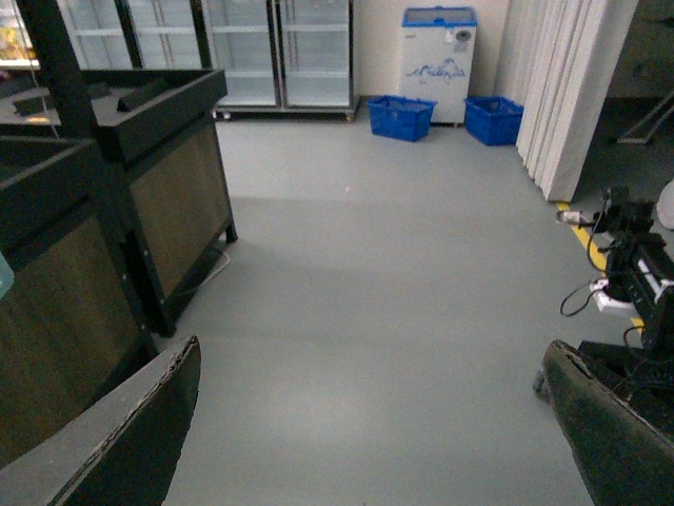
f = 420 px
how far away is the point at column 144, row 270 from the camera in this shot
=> Approximately 118.5 centimetres.
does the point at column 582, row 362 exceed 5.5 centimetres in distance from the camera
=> Yes.
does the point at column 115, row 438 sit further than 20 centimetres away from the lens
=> No.
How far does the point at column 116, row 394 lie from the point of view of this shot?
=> Approximately 7.6 centimetres.
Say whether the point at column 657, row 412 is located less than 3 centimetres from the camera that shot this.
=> No.
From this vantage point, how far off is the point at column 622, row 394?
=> Approximately 7.7 centimetres.
